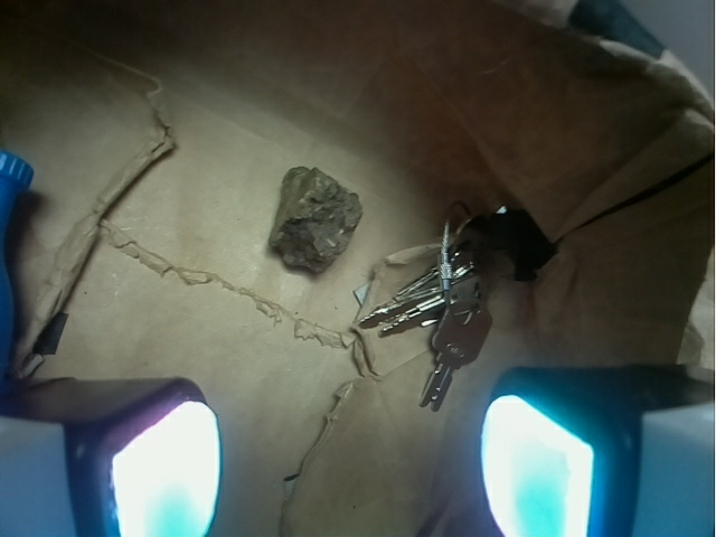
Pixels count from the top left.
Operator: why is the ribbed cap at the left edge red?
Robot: it's not red, it's blue
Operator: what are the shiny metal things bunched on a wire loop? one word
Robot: keys
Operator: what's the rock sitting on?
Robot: creased brown paper
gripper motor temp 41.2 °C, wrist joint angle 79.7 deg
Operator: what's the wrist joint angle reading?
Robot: 79.7 deg
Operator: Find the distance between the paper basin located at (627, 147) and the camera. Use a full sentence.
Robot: Along the camera's viewing axis, the paper basin located at (627, 147) is 3.3 inches out.
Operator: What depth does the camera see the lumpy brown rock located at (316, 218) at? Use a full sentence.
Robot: The camera sees the lumpy brown rock located at (316, 218) at a depth of 5.1 inches.
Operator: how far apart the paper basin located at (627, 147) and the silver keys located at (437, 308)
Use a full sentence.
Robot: From the paper basin located at (627, 147) to the silver keys located at (437, 308) it is 3.7 inches.
